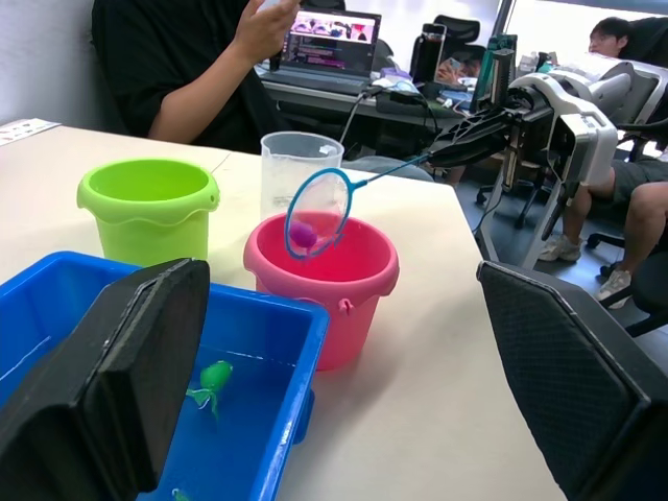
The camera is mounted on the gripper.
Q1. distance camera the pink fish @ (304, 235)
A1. Depth: 345 millimetres.

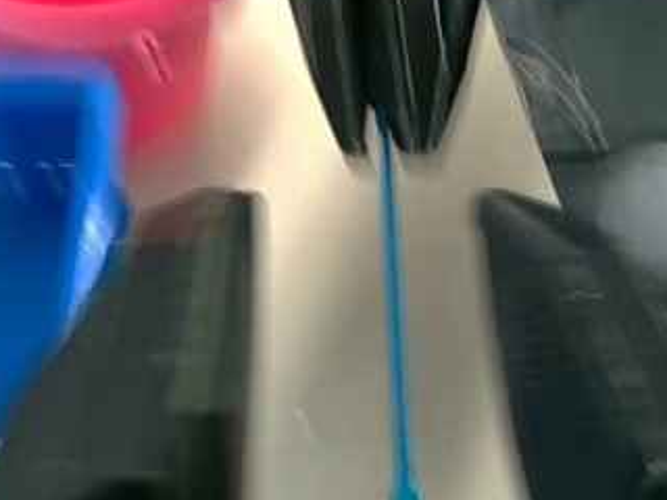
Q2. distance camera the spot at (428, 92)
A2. Depth: 131 millimetres.

